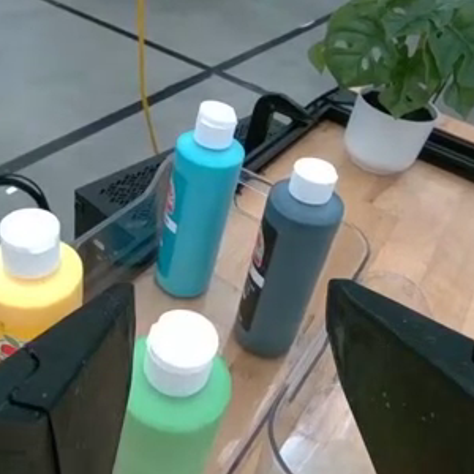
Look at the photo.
Input: I'm wondering whether the white cap at pixel x=184, y=334 is less wide than 5 cm. (yes/no)
Output: yes
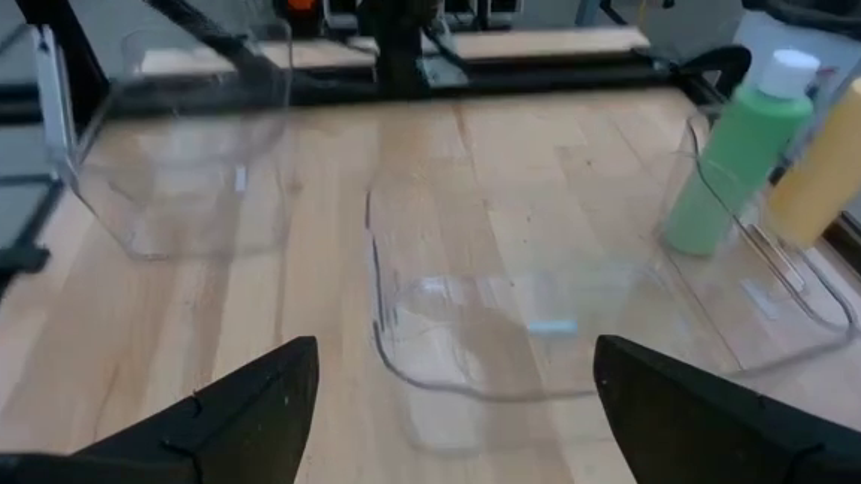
Input: I'm wondering whether the green bottle at pixel x=767, y=111 is less wide than 2 cm. (yes/no)
Output: no
